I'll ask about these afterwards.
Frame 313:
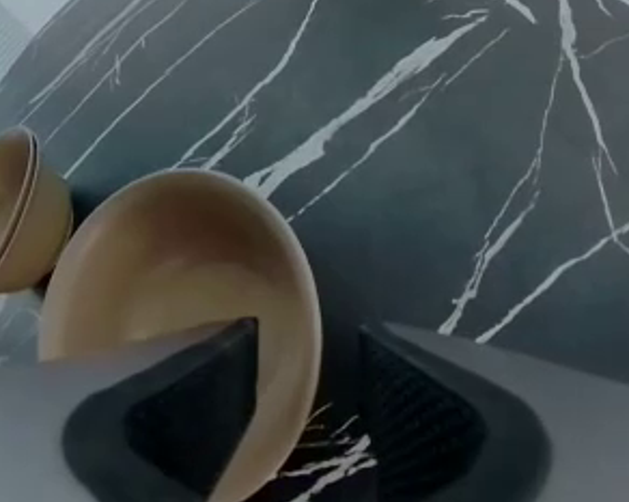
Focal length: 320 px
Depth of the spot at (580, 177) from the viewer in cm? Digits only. 12.3
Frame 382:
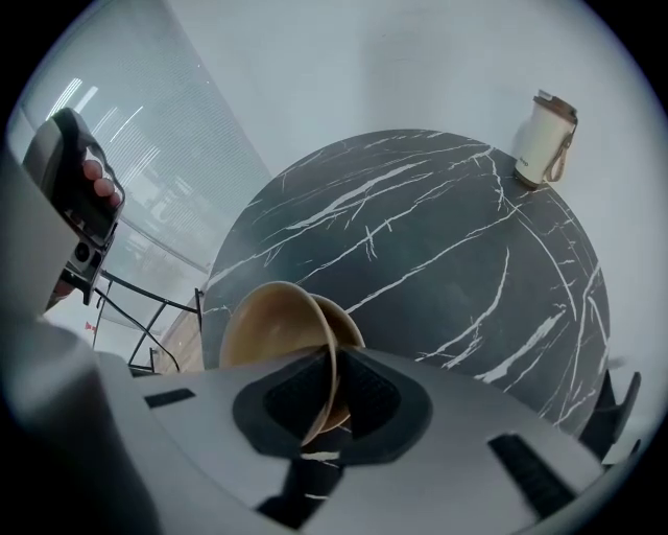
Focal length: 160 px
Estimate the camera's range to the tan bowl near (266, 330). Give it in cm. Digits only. 13.9
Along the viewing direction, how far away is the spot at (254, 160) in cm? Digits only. 110.3
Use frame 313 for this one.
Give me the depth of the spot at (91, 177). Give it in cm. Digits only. 20.5
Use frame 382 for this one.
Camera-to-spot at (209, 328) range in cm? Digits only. 21.9
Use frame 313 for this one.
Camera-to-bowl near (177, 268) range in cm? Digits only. 14.1
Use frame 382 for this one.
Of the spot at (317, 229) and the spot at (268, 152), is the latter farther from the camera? yes
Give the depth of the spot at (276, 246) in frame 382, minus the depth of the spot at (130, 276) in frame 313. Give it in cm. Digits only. 11.7
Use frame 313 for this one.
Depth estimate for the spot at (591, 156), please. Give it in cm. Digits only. 12.3
